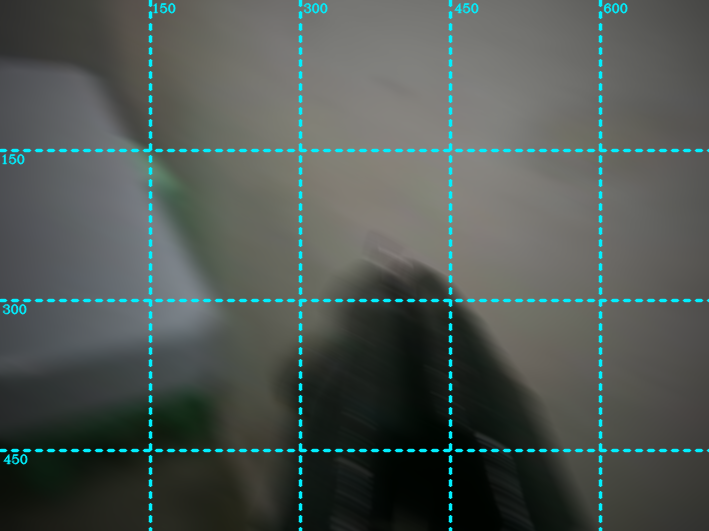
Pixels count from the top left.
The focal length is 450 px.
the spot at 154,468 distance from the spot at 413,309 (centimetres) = 99.6
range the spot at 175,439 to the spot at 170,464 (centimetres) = 5.3
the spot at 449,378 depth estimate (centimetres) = 6.2
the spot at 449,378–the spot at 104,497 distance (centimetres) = 101.7
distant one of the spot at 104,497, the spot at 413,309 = spot at 104,497
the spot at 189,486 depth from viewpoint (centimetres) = 86.9
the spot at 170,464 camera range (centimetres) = 89.7
